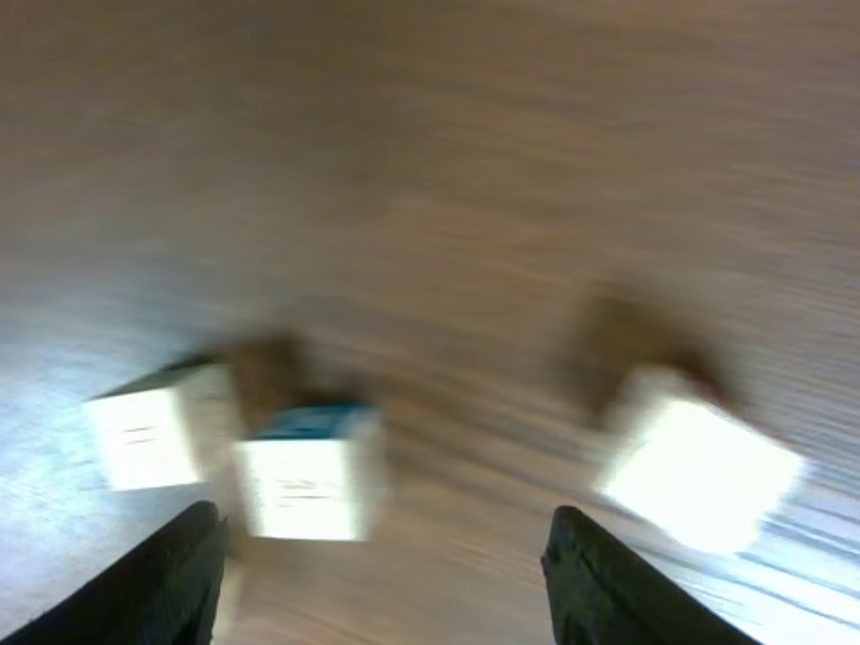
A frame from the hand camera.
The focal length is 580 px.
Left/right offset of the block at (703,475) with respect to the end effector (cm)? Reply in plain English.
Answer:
Around 7.6 cm right.
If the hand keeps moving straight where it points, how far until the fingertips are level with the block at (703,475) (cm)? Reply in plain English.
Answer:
3.8 cm more.
